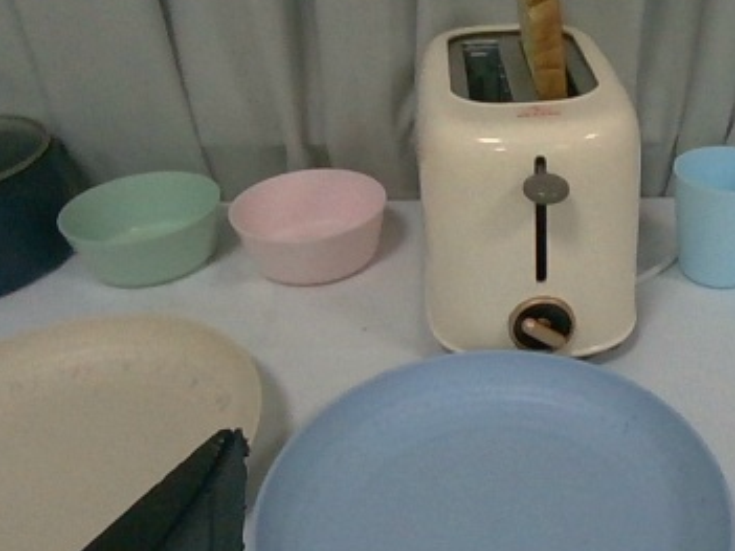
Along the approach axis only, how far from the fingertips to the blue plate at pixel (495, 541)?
0.202 meters
